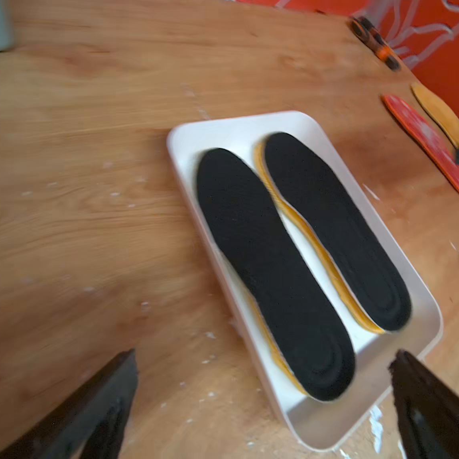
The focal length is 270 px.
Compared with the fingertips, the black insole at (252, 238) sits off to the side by 0.7 cm left.
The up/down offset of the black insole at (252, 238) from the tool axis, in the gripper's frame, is 4.5 cm down.
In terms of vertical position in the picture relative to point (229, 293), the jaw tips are further down.
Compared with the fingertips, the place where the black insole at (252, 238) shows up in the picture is higher.
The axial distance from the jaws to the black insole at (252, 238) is 15.0 cm.
